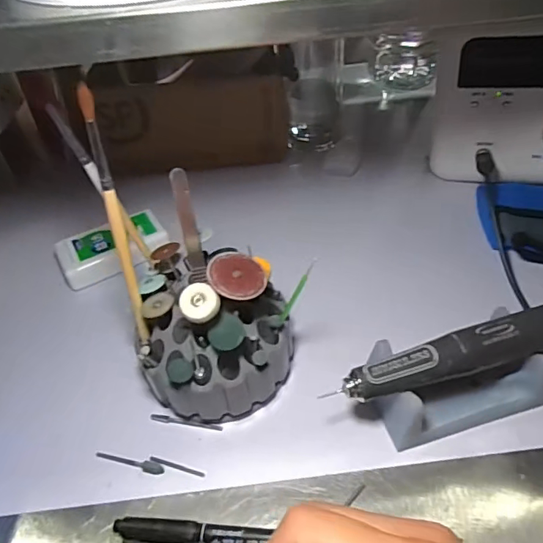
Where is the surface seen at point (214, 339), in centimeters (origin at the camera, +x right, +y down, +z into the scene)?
(-3.3, 3.9, 28.1)

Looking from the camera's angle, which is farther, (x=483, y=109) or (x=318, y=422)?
(x=483, y=109)

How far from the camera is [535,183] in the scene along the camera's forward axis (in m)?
0.441

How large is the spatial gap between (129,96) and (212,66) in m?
0.087

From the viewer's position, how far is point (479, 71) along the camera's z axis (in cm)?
42.3

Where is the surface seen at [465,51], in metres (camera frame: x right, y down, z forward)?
(0.172, -0.195, 0.417)

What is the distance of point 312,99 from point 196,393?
36.5 centimetres

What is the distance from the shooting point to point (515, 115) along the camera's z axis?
42.7cm

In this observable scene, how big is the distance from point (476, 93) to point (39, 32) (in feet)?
1.223

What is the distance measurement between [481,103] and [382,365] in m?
0.286

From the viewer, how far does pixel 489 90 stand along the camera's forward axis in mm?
426

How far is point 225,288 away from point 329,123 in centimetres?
33.6

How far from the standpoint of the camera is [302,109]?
53.0cm

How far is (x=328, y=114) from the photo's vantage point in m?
0.539

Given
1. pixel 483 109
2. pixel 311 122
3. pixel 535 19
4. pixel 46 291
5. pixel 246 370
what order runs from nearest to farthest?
pixel 246 370 → pixel 535 19 → pixel 483 109 → pixel 46 291 → pixel 311 122

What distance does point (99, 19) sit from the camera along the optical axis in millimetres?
196

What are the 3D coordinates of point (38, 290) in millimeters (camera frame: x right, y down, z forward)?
(-229, 18, 478)

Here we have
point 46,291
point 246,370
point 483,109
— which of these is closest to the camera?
point 246,370

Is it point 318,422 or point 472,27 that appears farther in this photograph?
point 472,27

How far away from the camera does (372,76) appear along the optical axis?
68.1 centimetres

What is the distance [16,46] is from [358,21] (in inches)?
5.68

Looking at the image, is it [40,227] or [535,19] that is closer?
[535,19]

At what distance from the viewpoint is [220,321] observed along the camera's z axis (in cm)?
28.4
